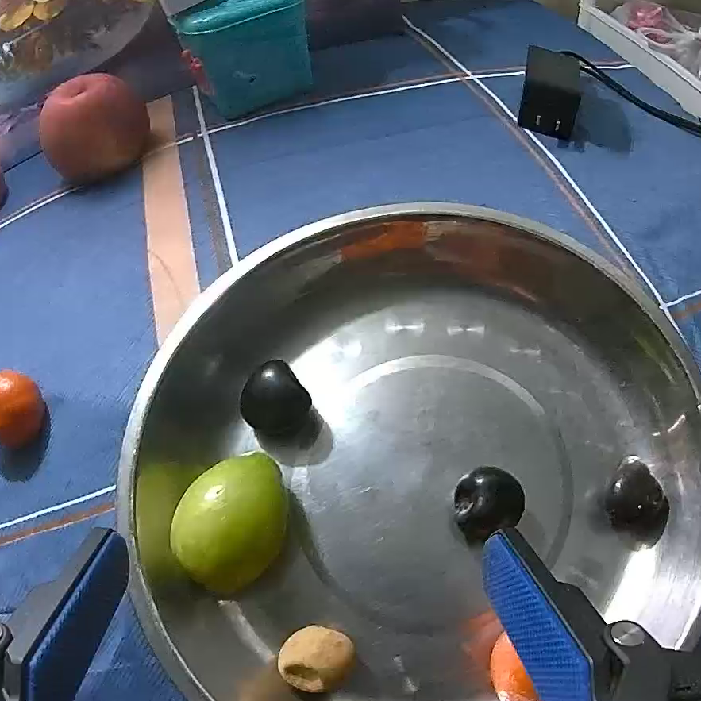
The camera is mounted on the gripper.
**Question:** If the robot grabbed at the view's centre and missed the green fruit located at <231, 516>, which way should the next attempt move, left or right?
**Answer:** left

**Question:** If the picture were mirrored horizontally, on which side of the green fruit located at <231, 516> would the black charger located at <552, 79> show up, right or left?
**Answer:** left

**Question:** When the teal box located at <244, 40> is dragged toward the photo's centre, which side of it trails, right or left?
**Answer:** left

